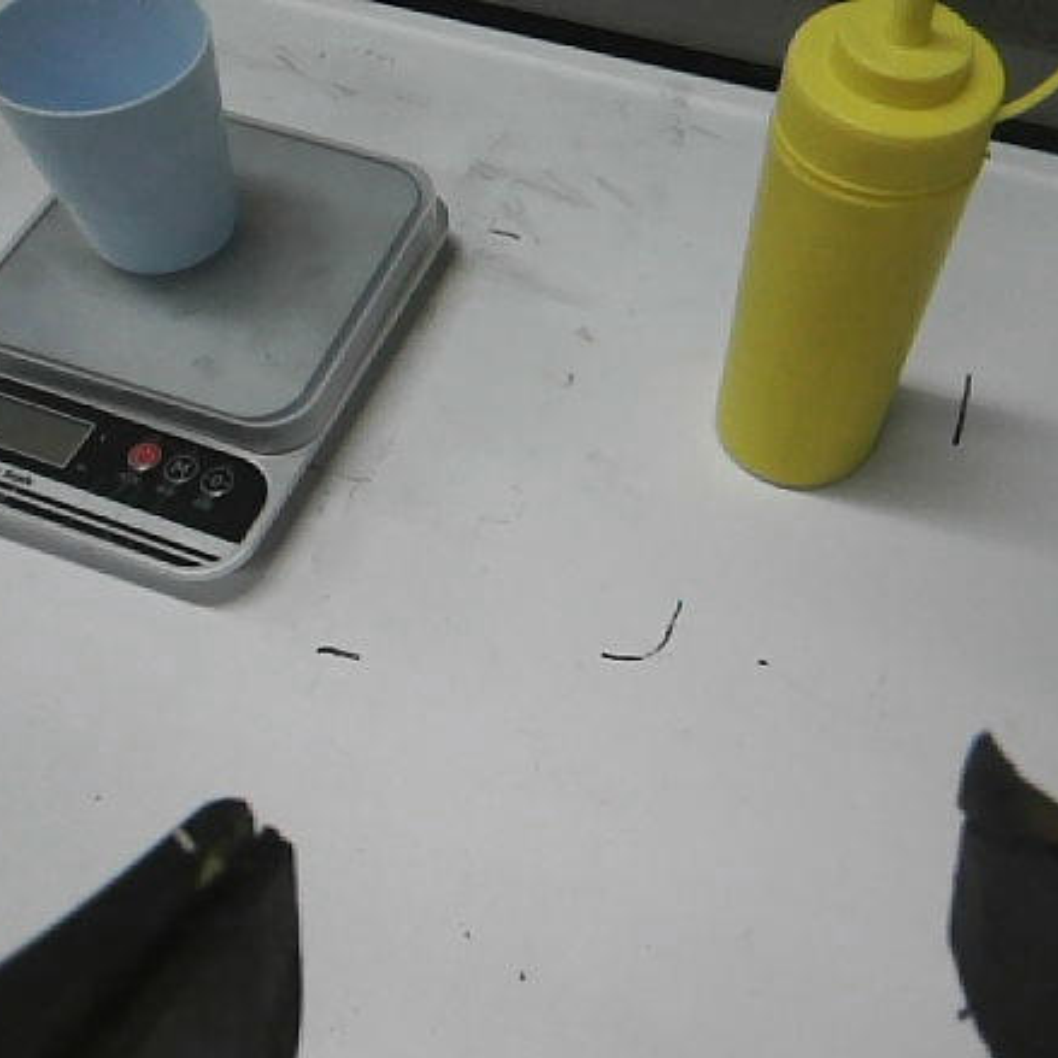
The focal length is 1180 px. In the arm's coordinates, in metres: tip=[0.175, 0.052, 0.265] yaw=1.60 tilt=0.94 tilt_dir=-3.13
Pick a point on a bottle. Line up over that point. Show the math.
Bottle: at (892, 83)
Spot straight below the gripper: below the image
Gap right in the image: about 0.079 m
Gap up in the image: about 0.241 m
Image right, in the arm's axes = (cos(yaw), sin(yaw)) = (cos(1.60), sin(1.60)) = (-0.029, 1.000)
Image up, in the arm's axes = (-sin(yaw), cos(yaw)) = (-1.000, -0.029)
Move = gap right * image right + gap up * image up = 0.079 * (-0.029, 1.000) + 0.241 * (-1.000, -0.029) = (-0.243, 0.072) m
New position = tip + move = (0.175, 0.052) + (-0.243, 0.072) = (-0.068, 0.124) m
Distance to move = sqrt((-0.243)^2 + 0.072^2) = 0.253 m
Lined up before the move (within 0.02 m)? 0.253 >= 0.02, so no
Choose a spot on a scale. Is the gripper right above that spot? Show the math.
Scale: at (114, 420)
Spot straight below the gripper: below the image
Gap right in the image: about -0.175 m
Gap up in the image: about 0.243 m
Image right, in the arm's axes = (cos(yaw), sin(yaw)) = (cos(1.60), sin(1.60)) = (-0.029, 1.000)
Image up, in the arm's axes = (-sin(yaw), cos(yaw)) = (-1.000, -0.029)
Move = gap right * image right + gap up * image up = -0.175 * (-0.029, 1.000) + 0.243 * (-1.000, -0.029) = (-0.238, -0.182) m
New position = tip + move = (0.175, 0.052) + (-0.238, -0.182) = (-0.063, -0.130) m
Distance to move = sqrt((-0.238)^2 + (-0.182)^2) = 0.300 m
Lined up (within 0.02 m)? 0.300 >= 0.02, so no
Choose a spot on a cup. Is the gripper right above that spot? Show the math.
Cup: at (104, 85)
Spot straight below the gripper: below the image
Gap right in the image: about -0.175 m
Gap up in the image: about 0.342 m
Image right, in the arm's axes = (cos(yaw), sin(yaw)) = (cos(1.60), sin(1.60)) = (-0.029, 1.000)
Image up, in the arm's axes = (-sin(yaw), cos(yaw)) = (-1.000, -0.029)
Move = gap right * image right + gap up * image up = -0.175 * (-0.029, 1.000) + 0.342 * (-1.000, -0.029) = (-0.337, -0.185) m
New position = tip + move = (0.175, 0.052) + (-0.337, -0.185) = (-0.162, -0.133) m
Distance to move = sqrt((-0.337)^2 + (-0.185)^2) = 0.384 m
Lined up (within 0.02 m)? 0.384 >= 0.02, so no
